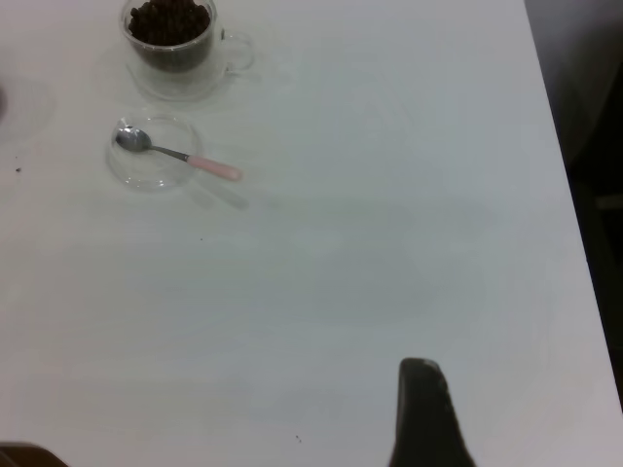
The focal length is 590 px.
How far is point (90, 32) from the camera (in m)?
0.628
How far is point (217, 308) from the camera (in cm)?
48.7
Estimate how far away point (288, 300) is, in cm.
49.3
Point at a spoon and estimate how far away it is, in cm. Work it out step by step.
Pixel: (130, 138)
Edge pixels: (117, 133), (238, 179)
Apparent size = √((238 − 117)² + (179 − 133)²) = 129 px
Actual size ≈ 12.4 cm
Distance = focal length × actual size ÷ apparent size = 590 × 12.4 ÷ 129 = 56.7 cm
